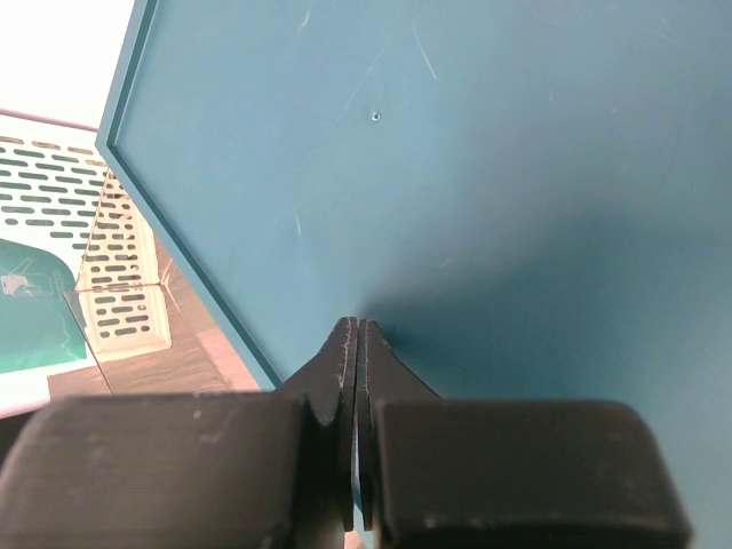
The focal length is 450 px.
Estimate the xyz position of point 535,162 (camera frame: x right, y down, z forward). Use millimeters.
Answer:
(44, -29, 116)

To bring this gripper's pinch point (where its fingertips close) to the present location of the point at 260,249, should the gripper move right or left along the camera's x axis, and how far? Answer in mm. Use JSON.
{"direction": "left", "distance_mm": 42}

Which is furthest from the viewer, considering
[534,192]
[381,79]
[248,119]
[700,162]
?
[248,119]

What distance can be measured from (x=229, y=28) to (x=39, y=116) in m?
0.403

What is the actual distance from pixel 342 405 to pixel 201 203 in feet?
0.528

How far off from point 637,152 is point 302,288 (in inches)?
4.60

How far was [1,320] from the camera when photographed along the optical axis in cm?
40.7

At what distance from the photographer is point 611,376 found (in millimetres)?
109

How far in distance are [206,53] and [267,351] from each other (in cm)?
13.5

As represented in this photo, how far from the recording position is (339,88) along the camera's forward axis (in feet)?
0.505

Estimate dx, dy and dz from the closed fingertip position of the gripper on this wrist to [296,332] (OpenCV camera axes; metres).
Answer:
(-0.025, 0.005, 0.026)

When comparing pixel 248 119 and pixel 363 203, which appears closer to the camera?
pixel 363 203

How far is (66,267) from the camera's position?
0.457 metres

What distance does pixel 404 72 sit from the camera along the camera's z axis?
5.43 inches

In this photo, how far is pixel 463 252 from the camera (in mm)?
130

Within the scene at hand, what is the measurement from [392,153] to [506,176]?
0.126ft

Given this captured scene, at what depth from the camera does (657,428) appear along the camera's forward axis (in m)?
0.104

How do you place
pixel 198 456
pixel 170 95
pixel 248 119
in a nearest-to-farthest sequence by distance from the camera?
pixel 198 456 → pixel 248 119 → pixel 170 95

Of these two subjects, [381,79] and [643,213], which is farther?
[381,79]

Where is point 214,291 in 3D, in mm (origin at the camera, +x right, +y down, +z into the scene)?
(-70, 8, 206)

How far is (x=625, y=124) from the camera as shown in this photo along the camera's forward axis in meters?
0.103

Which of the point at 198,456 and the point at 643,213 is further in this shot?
the point at 643,213

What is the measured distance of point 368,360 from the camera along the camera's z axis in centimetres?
10.2

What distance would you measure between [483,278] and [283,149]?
9.4cm

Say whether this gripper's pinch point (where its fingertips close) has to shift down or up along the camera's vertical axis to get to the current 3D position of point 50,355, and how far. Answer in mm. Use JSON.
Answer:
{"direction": "down", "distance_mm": 62}

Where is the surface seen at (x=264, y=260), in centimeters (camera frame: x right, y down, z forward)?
(-4.2, -0.6, 18.4)

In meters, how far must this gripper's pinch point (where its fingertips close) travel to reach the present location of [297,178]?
0.062
